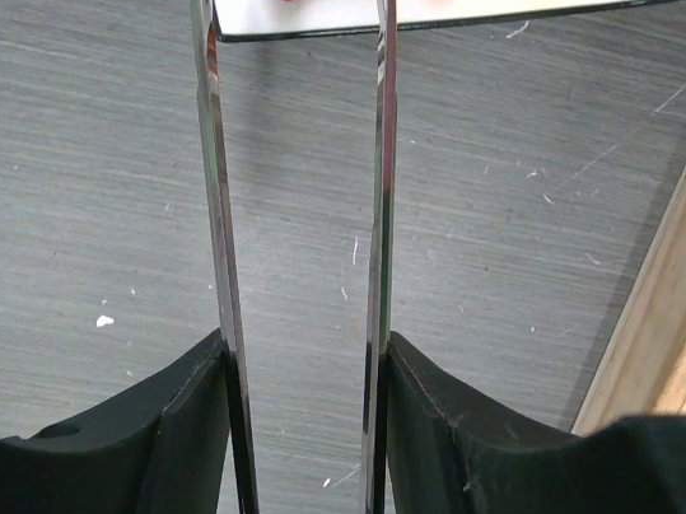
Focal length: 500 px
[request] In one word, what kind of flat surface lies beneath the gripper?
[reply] tabletop
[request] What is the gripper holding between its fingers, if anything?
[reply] nothing
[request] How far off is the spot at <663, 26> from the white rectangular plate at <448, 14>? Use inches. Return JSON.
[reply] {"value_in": 4.5}
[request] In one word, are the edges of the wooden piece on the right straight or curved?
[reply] straight
